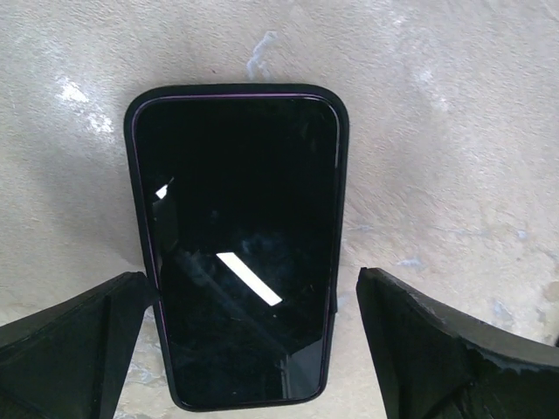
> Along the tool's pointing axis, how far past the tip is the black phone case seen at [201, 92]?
1.0 inches
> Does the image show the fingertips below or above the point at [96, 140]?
below
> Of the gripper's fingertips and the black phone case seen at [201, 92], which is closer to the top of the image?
the black phone case seen at [201, 92]
